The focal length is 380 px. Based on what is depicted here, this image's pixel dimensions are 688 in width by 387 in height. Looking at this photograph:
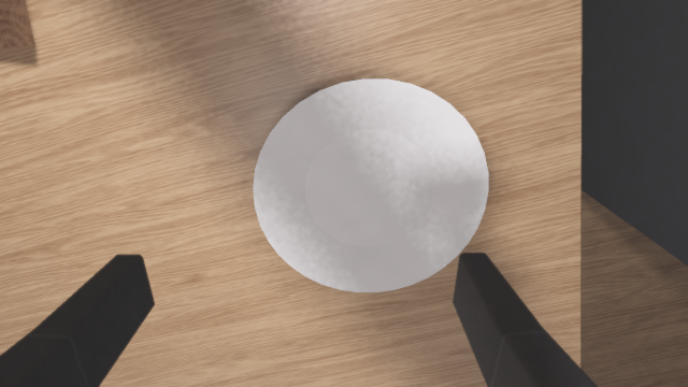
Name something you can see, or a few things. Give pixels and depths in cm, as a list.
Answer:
- plate [371, 185]: 38.7 cm

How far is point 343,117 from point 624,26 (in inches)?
25.88

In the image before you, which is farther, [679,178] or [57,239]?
[679,178]

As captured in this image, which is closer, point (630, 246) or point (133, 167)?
point (133, 167)

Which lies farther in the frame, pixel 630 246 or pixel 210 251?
pixel 630 246

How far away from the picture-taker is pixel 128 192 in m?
0.394

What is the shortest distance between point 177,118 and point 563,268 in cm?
44.9

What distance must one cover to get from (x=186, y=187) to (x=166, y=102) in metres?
0.088

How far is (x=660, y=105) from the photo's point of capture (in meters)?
0.649

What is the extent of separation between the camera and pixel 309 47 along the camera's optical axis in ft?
1.100

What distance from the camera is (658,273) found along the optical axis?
1.401 meters

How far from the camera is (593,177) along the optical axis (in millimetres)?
904

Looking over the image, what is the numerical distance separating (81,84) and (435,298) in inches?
17.05

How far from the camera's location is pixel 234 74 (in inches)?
13.56

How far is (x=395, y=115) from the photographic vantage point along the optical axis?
351 millimetres

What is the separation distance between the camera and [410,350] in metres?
0.490

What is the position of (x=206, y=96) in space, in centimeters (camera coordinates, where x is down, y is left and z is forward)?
(-9.1, 12.8, 35.3)

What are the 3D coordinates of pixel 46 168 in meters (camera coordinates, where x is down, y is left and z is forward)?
(-0.026, 0.301, 0.382)
